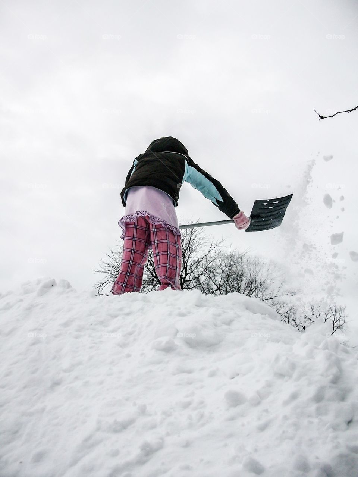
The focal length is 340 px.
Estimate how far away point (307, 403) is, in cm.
104.3
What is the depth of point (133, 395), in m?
1.16
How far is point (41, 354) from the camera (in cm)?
136.5
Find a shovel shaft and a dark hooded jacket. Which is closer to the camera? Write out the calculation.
Shovel shaft: pixel (205, 223), depth ≈ 274.0 cm
Dark hooded jacket: pixel (174, 173), depth ≈ 218.1 cm
Depths: 218.1 < 274.0
Closer: dark hooded jacket
